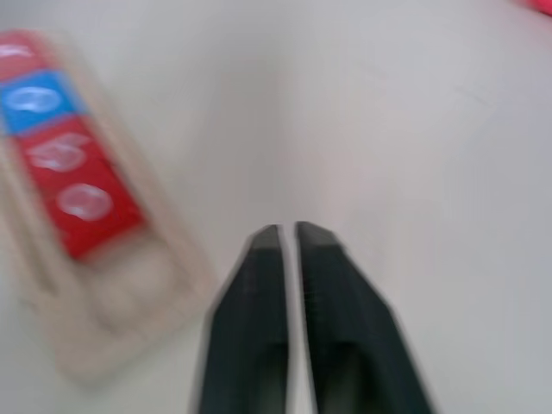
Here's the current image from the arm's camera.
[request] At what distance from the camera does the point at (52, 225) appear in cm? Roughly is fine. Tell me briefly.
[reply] The camera is separated from the point at (52, 225) by 12 cm.
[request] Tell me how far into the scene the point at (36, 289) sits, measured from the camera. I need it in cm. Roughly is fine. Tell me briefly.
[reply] From the lens, the point at (36, 289) is about 12 cm away.
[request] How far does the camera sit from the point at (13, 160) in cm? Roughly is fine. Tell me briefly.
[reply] The point at (13, 160) lies at roughly 13 cm from the camera.
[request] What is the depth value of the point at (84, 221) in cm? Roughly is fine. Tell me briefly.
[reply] Seen from the camera, the point at (84, 221) lies at a depth of 12 cm.
